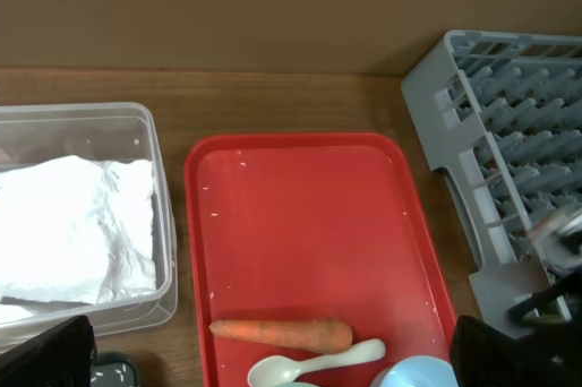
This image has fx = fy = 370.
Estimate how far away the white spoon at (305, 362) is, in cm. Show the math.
Real size ≈ 15.1 cm
Edges: (248, 379), (381, 342)
Apparent size = √((381 - 248)² + (379 - 342)²) = 138 px
Depth = focal length · real size / apparent size = 370 · 15.1 / 138 = 40.5 cm
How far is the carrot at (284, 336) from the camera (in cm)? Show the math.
Real size ≈ 13.8 cm
Edges: (217, 336), (351, 336)
Apparent size = 351 - 217 = 134 px
Depth = focal length · real size / apparent size = 370 · 13.8 / 134 = 38.1 cm
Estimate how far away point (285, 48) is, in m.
0.49
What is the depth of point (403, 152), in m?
0.53
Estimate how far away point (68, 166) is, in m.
0.35
